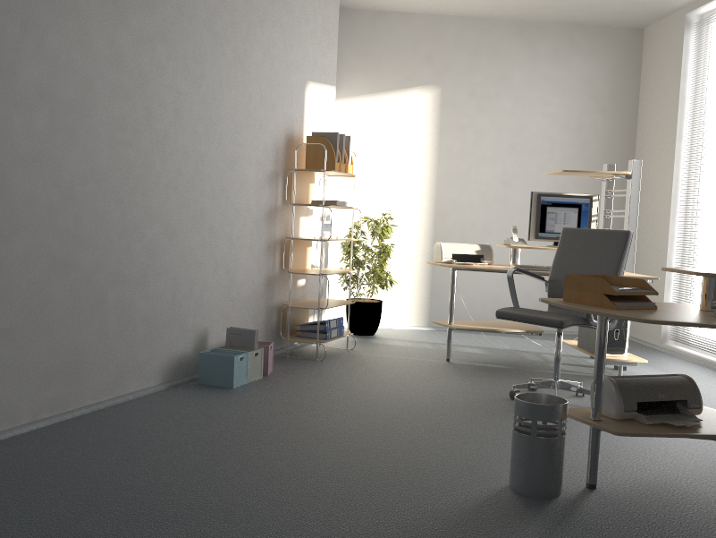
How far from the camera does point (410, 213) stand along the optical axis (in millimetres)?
7621

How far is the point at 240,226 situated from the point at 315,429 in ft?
6.25

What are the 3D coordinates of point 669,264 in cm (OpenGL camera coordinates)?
(276, 4, -706)

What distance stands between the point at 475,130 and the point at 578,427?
13.3ft

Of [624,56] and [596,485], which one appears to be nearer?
[596,485]

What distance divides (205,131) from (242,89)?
0.55 meters

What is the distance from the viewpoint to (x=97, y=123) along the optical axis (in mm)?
3966

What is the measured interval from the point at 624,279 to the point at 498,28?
4.79 meters

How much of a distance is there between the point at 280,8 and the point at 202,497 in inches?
153

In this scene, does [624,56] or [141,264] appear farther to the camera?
[624,56]

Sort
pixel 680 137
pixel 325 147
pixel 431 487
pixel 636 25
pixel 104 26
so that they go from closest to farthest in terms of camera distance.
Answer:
pixel 431 487, pixel 104 26, pixel 325 147, pixel 680 137, pixel 636 25

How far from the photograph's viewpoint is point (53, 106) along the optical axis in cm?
367

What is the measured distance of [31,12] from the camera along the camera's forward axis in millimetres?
3518

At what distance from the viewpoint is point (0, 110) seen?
11.1ft

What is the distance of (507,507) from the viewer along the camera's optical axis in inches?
116

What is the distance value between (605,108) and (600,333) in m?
5.11

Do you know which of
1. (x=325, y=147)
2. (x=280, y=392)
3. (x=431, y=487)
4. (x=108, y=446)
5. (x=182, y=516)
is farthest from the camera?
(x=325, y=147)

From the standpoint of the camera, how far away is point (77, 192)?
3.86 meters

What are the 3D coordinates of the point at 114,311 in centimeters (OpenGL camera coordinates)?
(-129, -23, -418)

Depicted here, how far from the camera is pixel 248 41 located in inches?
209

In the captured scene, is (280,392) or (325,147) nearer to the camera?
(280,392)

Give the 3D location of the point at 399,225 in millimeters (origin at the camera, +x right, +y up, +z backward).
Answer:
(394, 420, -7619)

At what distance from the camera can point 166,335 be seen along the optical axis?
464cm
